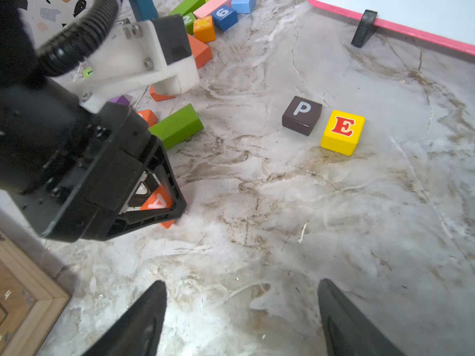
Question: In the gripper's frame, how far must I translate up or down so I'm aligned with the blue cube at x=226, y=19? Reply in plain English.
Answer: Shift 5.9 inches up.

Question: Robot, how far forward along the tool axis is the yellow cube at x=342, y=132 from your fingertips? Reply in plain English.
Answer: 4.4 inches or so.

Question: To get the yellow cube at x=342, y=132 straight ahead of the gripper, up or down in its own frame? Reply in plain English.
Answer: The gripper should go up.

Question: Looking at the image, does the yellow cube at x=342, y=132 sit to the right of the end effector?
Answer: Yep.

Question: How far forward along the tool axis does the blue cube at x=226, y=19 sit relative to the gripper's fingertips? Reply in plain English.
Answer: 11.9 inches forward.

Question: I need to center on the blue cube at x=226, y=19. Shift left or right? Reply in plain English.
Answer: left

